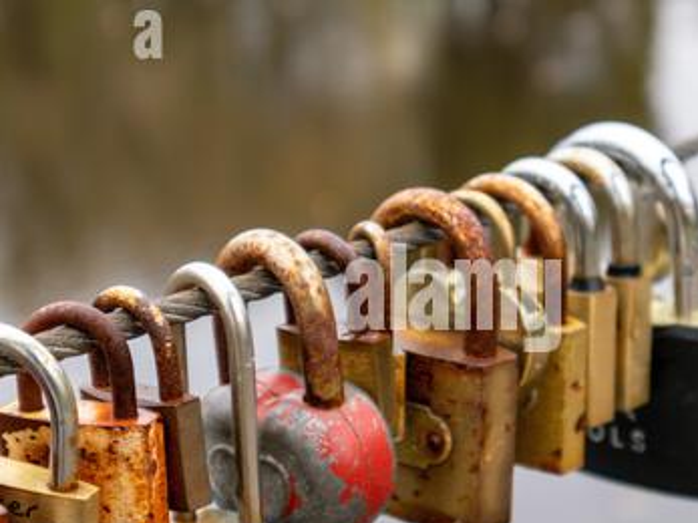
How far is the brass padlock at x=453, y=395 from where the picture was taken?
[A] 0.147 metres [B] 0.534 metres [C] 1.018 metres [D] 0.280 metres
[B] 0.534 metres
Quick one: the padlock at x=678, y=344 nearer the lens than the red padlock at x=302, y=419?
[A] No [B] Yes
[A] No
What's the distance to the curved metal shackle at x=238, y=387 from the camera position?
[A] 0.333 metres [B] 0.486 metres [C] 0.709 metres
[B] 0.486 metres
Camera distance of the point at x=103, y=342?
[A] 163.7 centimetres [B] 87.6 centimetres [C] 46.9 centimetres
[C] 46.9 centimetres
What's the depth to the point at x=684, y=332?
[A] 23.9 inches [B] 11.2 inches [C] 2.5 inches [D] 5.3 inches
[A] 23.9 inches
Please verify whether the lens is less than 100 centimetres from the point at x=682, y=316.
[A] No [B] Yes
[B] Yes
